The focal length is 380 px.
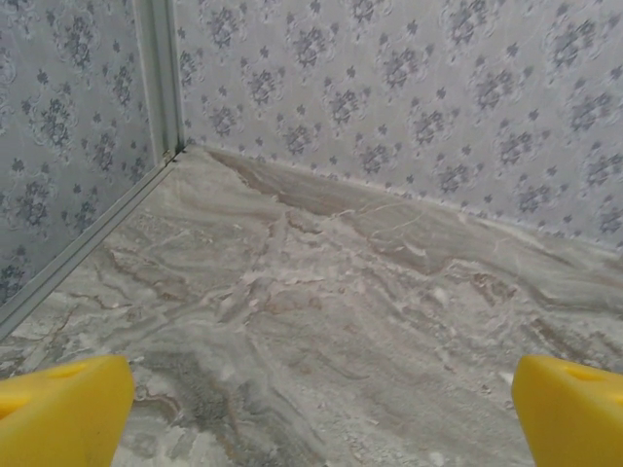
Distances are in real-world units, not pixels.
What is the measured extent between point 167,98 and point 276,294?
13.65 inches

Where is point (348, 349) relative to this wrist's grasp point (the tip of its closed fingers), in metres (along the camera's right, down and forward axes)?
(0.029, 0.071, 0.257)

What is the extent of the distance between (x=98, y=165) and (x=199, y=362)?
0.981 ft

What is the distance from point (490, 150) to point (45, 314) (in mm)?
535

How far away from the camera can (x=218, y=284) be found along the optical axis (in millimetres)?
384

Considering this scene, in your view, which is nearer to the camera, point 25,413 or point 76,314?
point 25,413

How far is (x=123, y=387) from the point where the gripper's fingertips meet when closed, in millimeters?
48

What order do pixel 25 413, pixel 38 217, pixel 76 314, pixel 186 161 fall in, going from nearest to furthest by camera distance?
pixel 25 413
pixel 76 314
pixel 38 217
pixel 186 161

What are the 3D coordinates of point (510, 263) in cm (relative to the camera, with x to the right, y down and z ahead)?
(24.4, 3.6, 47.6)

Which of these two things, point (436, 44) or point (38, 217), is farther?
point (436, 44)

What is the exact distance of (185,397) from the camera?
0.296m

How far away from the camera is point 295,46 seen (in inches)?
18.98

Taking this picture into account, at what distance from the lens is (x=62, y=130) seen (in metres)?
0.402

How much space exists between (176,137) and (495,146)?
46.3 cm

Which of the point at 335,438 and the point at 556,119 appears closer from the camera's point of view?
the point at 335,438

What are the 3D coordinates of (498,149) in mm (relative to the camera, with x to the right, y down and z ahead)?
(243, -113, 505)

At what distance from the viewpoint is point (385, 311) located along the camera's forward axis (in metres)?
0.389

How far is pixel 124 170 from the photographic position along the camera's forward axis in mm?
527

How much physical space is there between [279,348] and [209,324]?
68mm

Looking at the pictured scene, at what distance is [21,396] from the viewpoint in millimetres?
70

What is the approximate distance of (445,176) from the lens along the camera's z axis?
54.6 centimetres

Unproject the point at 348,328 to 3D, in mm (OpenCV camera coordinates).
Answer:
(31, 91, 368)

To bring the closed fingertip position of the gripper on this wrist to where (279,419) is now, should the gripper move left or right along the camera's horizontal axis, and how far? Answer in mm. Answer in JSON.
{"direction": "left", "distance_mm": 30}

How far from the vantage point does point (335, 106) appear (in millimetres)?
519

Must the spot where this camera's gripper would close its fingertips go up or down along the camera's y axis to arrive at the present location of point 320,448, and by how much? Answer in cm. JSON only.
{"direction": "down", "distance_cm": 12.5}

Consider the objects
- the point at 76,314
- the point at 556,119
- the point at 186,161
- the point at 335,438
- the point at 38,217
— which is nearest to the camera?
the point at 335,438

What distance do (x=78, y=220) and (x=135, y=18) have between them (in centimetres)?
25.7
